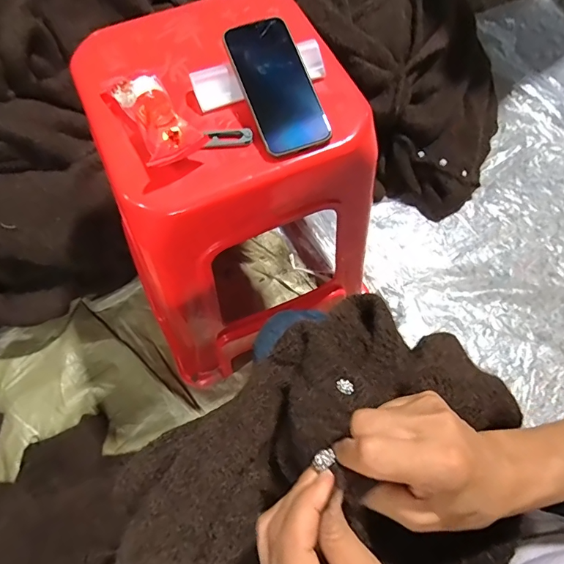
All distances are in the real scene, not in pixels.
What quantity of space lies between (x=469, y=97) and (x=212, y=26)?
2.224ft

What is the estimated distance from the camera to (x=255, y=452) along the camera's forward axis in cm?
36.5

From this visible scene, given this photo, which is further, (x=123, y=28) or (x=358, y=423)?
(x=123, y=28)

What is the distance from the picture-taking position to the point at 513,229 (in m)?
1.018

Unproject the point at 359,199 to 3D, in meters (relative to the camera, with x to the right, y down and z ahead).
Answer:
(0.100, -0.107, 0.555)

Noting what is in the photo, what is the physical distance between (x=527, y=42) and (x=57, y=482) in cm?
165.9

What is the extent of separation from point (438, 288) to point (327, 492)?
0.761 meters

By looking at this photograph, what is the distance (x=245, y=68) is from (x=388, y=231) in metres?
0.614

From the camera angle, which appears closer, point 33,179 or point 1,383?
point 33,179

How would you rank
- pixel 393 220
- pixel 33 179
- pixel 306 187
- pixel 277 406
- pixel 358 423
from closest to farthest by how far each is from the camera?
pixel 358 423, pixel 277 406, pixel 306 187, pixel 33 179, pixel 393 220

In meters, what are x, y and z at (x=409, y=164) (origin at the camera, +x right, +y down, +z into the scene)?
(0.291, -0.268, 0.976)

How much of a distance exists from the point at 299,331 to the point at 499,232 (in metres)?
0.783

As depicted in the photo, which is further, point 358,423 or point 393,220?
point 393,220

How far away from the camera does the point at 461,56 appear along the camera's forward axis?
3.137 feet

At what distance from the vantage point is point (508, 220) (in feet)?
3.367

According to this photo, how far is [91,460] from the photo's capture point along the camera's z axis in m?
0.793

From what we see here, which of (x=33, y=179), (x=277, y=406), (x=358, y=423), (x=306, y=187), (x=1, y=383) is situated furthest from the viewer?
(x=1, y=383)

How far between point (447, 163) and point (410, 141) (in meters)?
0.102

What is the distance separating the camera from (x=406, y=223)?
1.016 meters

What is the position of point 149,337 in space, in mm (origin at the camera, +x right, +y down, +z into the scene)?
(-277, 115, 890)

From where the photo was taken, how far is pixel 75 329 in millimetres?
885

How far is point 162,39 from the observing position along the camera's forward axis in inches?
21.20

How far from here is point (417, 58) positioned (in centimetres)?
87.1
